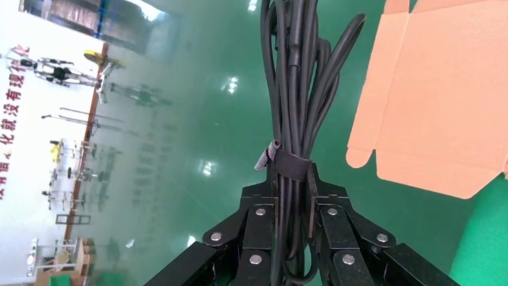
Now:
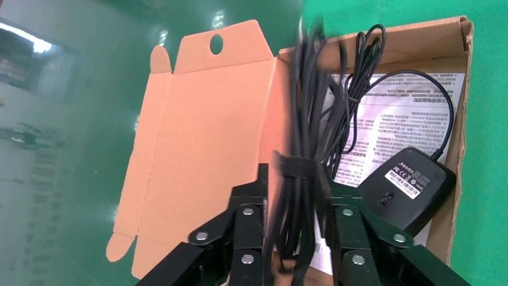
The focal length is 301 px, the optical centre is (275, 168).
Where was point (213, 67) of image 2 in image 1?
[466, 2]
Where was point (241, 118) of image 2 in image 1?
[507, 45]
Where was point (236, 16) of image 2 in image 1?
out of view
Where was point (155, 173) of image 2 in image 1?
[394, 99]
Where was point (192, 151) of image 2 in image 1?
[441, 77]
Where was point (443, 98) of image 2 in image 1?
out of view
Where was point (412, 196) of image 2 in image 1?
out of view
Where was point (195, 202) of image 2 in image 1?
[447, 119]
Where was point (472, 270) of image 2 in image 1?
out of view
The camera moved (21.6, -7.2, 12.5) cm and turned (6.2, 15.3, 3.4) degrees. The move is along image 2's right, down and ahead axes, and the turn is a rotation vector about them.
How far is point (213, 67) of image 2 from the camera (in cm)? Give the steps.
In image 1: (466, 2)
Lens distortion: small
With the camera's turn undone = (466, 2) rotated by (-6.2, -15.3, -3.4) degrees = (354, 51)
Parallax in x = 354 - 213 = 141 px
Pixels from centre = 354 - 275 = 79 px
Depth = (focal length · move right - pixels from centre · move ahead) / parallax = (301 · 21.6 - 79 · 12.5) / 141 = (6501.6 - 987.5) / 141 = 5514.1 / 141 = 39.1 cm
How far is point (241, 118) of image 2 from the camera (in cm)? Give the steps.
In image 1: (507, 45)
Lens distortion: small
With the camera's turn undone = (507, 45) rotated by (-6.2, -15.3, -3.4) degrees = (388, 87)
Parallax in x = 388 - 241 = 147 px
Pixels from centre = 388 - 275 = 113 px
Depth = (focal length · move right - pixels from centre · move ahead) / parallax = (301 · 21.6 - 113 · 12.5) / 147 = (6501.6 - 1412.5) / 147 = 5089.1 / 147 = 34.6 cm
